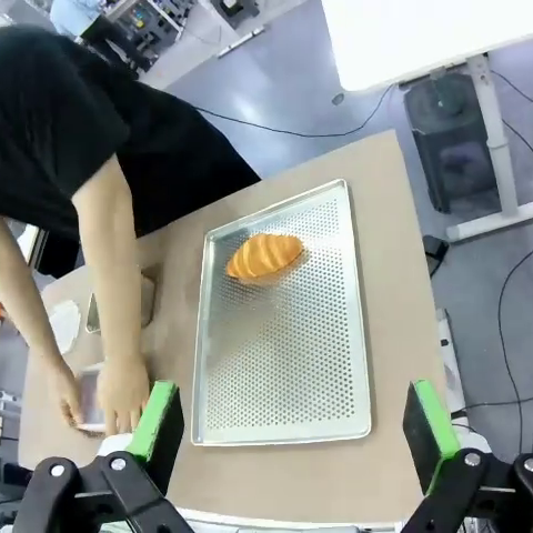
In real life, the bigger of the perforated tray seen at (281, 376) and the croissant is the perforated tray.
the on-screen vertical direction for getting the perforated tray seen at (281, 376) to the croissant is up
